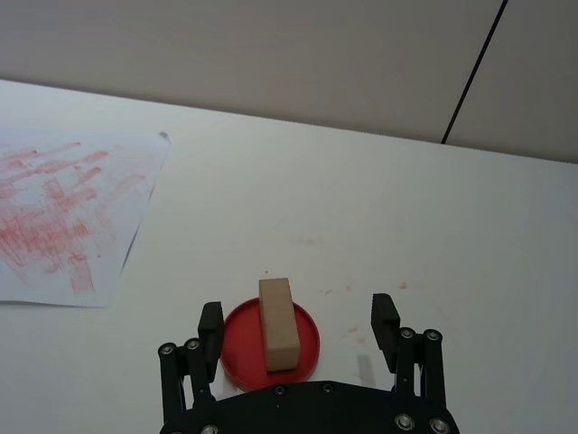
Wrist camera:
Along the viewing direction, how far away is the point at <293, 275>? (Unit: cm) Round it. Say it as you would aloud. Twenty-seven centimetres.
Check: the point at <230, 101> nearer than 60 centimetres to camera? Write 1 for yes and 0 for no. 1
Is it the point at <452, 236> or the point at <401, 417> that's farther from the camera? The point at <452, 236>.
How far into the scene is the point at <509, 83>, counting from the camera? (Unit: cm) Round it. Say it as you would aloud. Thirty-seven centimetres.
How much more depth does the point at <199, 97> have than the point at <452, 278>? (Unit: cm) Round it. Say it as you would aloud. Fourteen centimetres.
